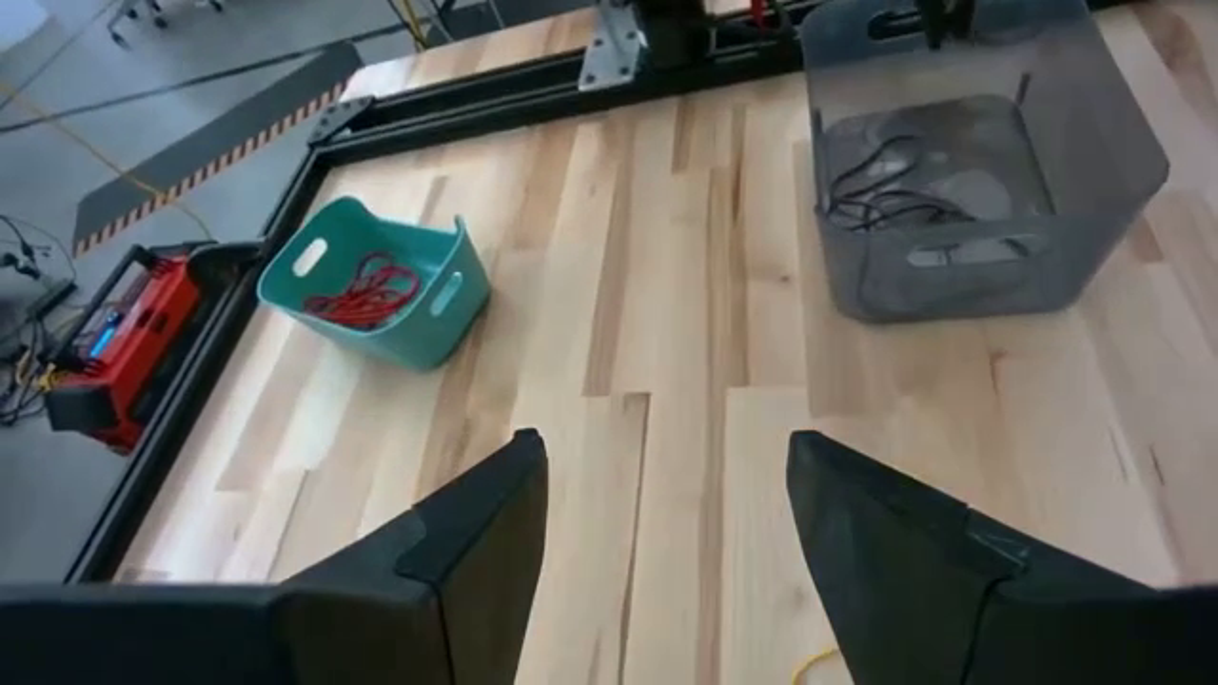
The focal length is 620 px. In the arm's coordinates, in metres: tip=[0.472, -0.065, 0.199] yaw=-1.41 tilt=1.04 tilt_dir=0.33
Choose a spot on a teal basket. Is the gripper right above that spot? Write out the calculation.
Teal basket: at (314, 265)
Spot straight below the gripper: (772, 675)
Offset right in the picture ≈ -0.293 m
Offset up in the picture ≈ 0.290 m
Picture right, in the arm's axes = (cos(yaw), sin(yaw)) = (cos(-1.41), sin(-1.41)) = (0.160, -0.987)
Picture up, in the arm's axes = (-sin(yaw), cos(yaw)) = (0.987, 0.160)
Move = offset right × picture right + offset up × picture up = -0.293 × (0.160, -0.987) + 0.290 × (0.987, 0.160) = (0.239, 0.336) m
Target = tip + move = (0.472, -0.065) + (0.239, 0.336) = (0.711, 0.271) m
Length of the move = √(0.239² + 0.336²) = 0.412 m
Lined up (within 0.02 m)? 0.412 ≥ 0.02, so no
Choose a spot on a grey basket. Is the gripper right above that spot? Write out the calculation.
Grey basket: at (1013, 105)
Spot straight below the gripper: (772, 675)
Offset right in the picture ≈ 0.206 m
Offset up in the picture ≈ 0.312 m
Picture right, in the arm's axes = (cos(yaw), sin(yaw)) = (cos(-1.41), sin(-1.41)) = (0.160, -0.987)
Picture up, in the arm's axes = (-sin(yaw), cos(yaw)) = (0.987, 0.160)
Move = offset right × picture right + offset up × picture up = 0.206 × (0.160, -0.987) + 0.312 × (0.987, 0.160) = (0.341, -0.153) m
Target = tip + move = (0.472, -0.065) + (0.341, -0.153) = (0.813, -0.218) m
Length of the move = √(0.341² + (-0.153)²) = 0.374 m
Lined up (within 0.02 m)? 0.374 ≥ 0.02, so no
